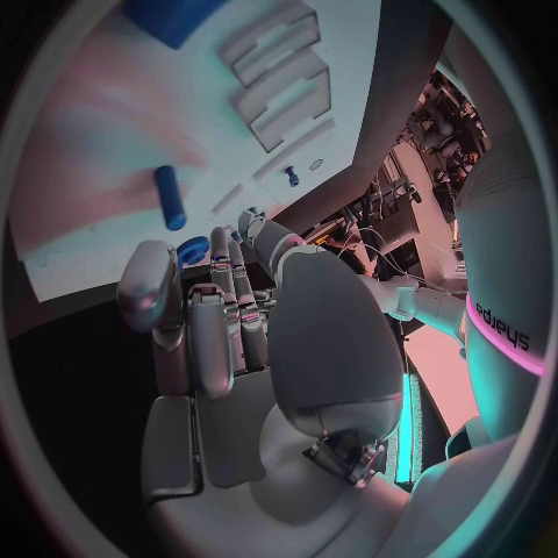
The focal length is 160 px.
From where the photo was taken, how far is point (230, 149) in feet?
0.401

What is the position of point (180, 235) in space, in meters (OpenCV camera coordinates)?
(-0.133, -0.049, 0.193)

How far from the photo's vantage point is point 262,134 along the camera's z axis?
0.101 m

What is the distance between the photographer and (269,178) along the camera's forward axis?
18.9cm

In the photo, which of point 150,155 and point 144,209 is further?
point 144,209

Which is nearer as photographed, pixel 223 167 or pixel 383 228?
pixel 223 167

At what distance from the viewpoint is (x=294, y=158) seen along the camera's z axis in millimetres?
170

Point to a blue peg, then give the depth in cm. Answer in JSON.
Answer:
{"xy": [172, 195], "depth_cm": 8.8}

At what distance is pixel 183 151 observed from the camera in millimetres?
95

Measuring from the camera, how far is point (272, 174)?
7.20 inches

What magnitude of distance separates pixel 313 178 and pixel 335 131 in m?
0.095

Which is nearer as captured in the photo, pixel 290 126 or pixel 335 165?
pixel 290 126

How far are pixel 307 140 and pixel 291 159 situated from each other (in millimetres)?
28

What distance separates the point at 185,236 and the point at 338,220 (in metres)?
1.615

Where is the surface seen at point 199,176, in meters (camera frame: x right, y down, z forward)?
(-0.073, -0.079, 0.128)

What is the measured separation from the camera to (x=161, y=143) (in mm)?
77

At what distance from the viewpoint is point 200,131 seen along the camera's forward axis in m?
0.090

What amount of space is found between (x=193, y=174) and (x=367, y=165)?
40.3 cm
